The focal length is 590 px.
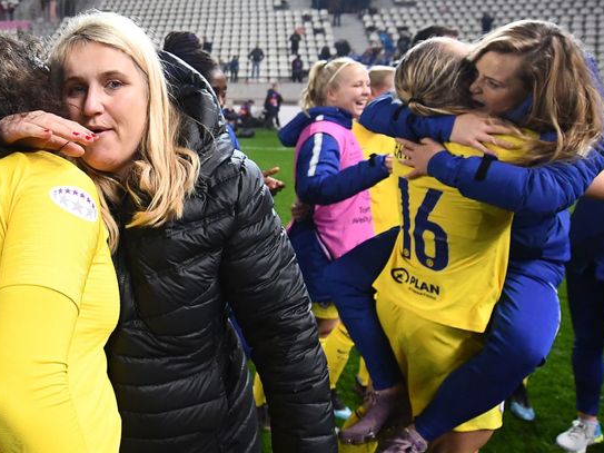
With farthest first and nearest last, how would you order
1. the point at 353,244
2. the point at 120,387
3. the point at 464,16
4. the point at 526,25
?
the point at 464,16
the point at 353,244
the point at 526,25
the point at 120,387

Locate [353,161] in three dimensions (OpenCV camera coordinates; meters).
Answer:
(0.23, -0.29, 2.68)

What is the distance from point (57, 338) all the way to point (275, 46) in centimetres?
2271

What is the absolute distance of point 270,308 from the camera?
1178 millimetres

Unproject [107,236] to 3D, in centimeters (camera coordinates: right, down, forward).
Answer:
(-30, 2, 91)

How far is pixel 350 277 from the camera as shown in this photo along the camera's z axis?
68.3 inches

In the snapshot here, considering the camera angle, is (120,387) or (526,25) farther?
(526,25)

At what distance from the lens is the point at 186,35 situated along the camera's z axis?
105 inches

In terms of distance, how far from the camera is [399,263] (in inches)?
64.1

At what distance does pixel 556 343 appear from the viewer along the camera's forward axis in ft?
12.8

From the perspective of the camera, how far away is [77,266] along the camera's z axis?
2.63ft

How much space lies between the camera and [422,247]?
154 centimetres

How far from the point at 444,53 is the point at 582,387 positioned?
1881 mm

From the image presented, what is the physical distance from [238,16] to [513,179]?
24.9 meters

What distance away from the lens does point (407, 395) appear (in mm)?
1694

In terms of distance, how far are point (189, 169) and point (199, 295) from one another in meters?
0.23

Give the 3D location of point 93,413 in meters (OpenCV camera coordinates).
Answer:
(-0.30, 0.27, 0.84)

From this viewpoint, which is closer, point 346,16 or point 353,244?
point 353,244

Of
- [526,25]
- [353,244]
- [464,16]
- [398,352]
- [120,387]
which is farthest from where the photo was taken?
[464,16]

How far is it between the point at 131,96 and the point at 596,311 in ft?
7.53

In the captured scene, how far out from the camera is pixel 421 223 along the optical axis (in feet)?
5.06

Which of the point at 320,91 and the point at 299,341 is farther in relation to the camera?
the point at 320,91

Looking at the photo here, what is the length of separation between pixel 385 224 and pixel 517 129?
1.54 metres
